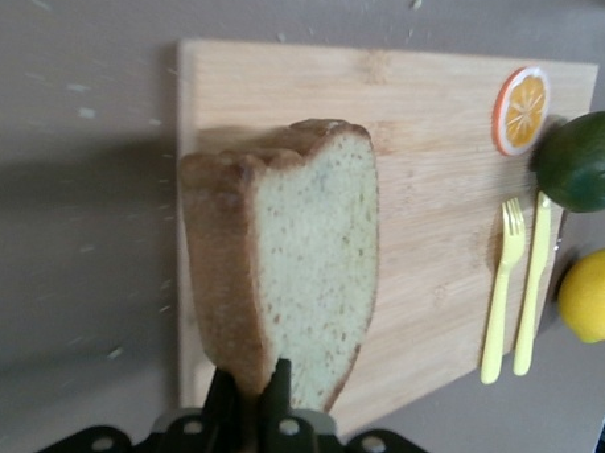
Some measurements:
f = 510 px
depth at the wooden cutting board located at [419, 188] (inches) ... 12.0
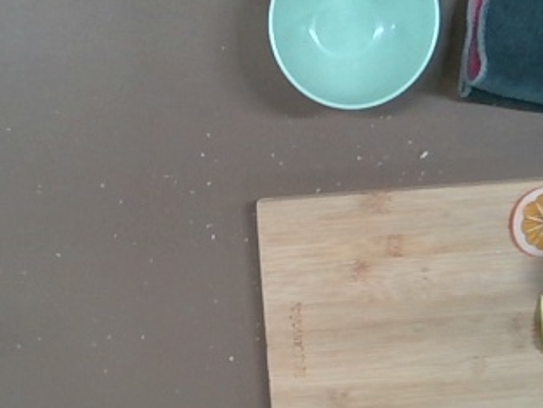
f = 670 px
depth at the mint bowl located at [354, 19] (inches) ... 20.3
